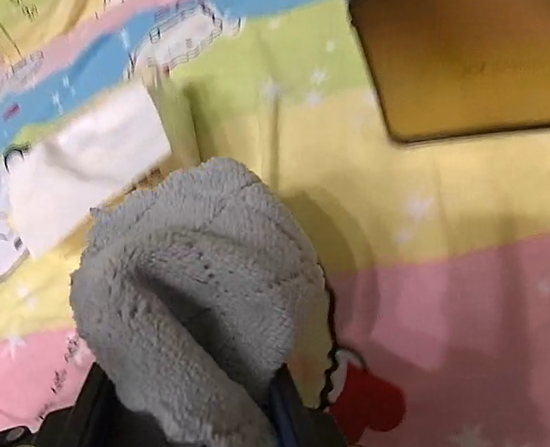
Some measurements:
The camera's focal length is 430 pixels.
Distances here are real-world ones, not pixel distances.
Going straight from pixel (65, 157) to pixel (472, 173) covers 22.3 centimeters.
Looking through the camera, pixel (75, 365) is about 21.0 centimeters away.
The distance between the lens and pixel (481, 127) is 19.7 centimeters.
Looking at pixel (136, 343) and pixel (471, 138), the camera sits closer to pixel (136, 343).
